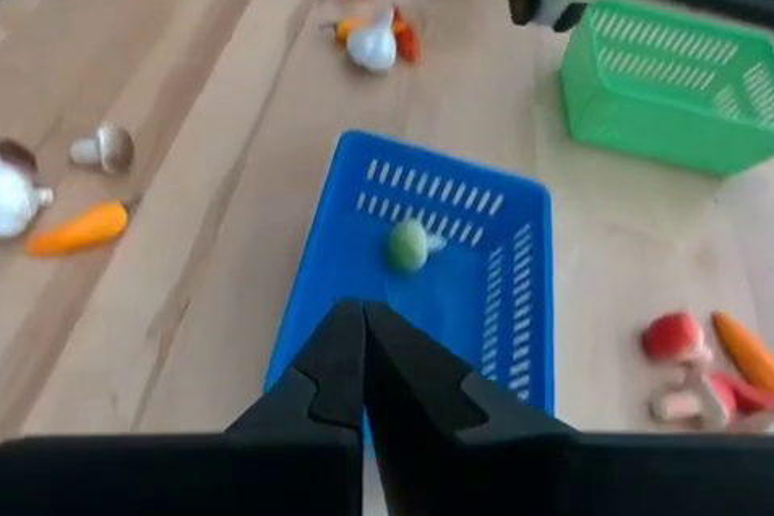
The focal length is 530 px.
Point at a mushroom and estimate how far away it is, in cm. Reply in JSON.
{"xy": [103, 150], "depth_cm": 29.1}
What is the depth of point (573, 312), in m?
0.303
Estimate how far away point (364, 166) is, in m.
0.284
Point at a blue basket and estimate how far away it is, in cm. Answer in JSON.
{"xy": [474, 297], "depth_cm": 29.4}
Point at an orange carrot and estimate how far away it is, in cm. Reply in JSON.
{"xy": [758, 365], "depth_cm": 28.9}
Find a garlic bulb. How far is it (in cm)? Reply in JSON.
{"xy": [369, 43], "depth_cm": 37.5}
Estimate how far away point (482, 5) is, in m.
0.463
